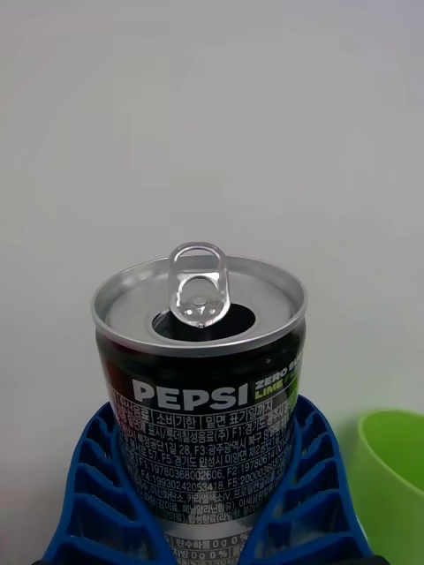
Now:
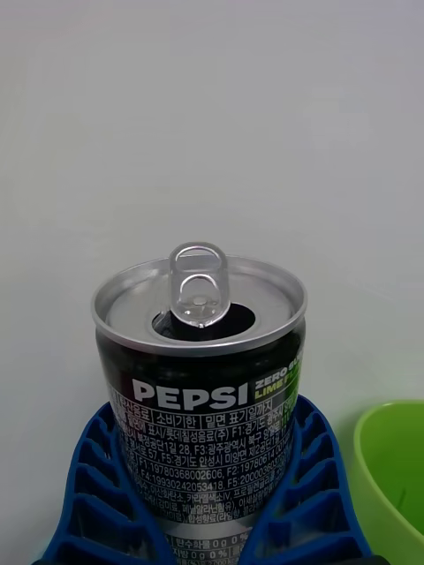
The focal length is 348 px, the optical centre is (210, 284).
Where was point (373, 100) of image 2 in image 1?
[380, 183]
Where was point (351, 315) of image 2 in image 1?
[359, 330]
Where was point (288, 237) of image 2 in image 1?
[321, 265]
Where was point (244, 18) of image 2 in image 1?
[309, 131]
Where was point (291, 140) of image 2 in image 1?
[328, 203]
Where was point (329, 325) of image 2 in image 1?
[343, 335]
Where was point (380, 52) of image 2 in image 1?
[385, 156]
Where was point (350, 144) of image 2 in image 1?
[364, 209]
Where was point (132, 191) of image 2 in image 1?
[234, 222]
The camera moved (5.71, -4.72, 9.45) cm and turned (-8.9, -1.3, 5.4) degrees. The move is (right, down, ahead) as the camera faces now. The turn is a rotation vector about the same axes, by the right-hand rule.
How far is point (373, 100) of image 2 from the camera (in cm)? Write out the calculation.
Match in image 1: (380, 183)
Lens distortion: small
With the camera's turn undone = (380, 183) rotated by (8.9, 1.3, -5.4) degrees = (388, 102)
Shift in x = 388 - 373 = 15 px
Pixels from centre = 388 - 210 = 178 px
Depth = (focal length * move right - pixels from centre * move ahead) / shift = (348 * 5.71 - 178 * 9.45) / 15 = (1987.08 - 1682.1) / 15 = 304.98 / 15 = 20.3 cm
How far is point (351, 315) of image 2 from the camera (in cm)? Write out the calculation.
Match in image 1: (359, 330)
Lens distortion: small
With the camera's turn undone = (359, 330) rotated by (8.9, 1.3, -5.4) degrees = (369, 261)
Shift in y = 261 - 315 = -54 px
Pixels from centre = 261 - 284 = -23 px
Depth = (focal length * move down - pixels from centre * move ahead) / shift = (348 * (-4.72) - (-23) * 9.45) / (-54) = (-1642.56 - (-217.35)) / (-54) = -1425.21 / (-54) = 26.4 cm
